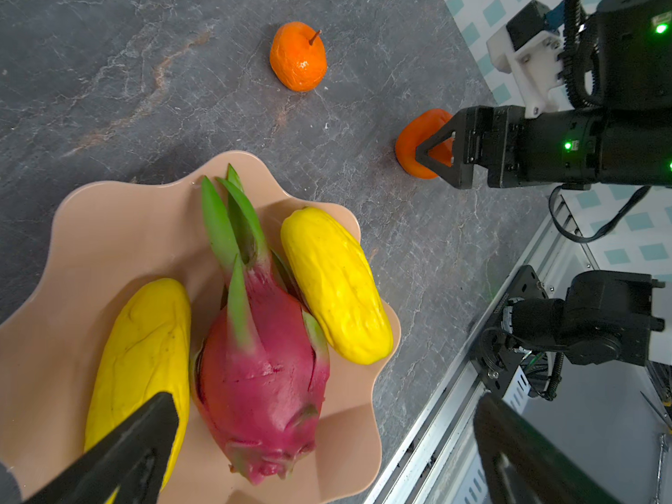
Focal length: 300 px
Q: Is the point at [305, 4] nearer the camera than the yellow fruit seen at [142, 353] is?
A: no
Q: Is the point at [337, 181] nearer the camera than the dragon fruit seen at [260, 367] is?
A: no
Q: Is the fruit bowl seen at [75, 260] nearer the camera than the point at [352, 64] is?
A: yes
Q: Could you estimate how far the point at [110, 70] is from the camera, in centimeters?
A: That's 23.5 cm.
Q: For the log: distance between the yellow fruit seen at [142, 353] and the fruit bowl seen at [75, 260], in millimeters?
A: Estimated: 64 mm.
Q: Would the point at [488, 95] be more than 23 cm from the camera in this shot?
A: yes
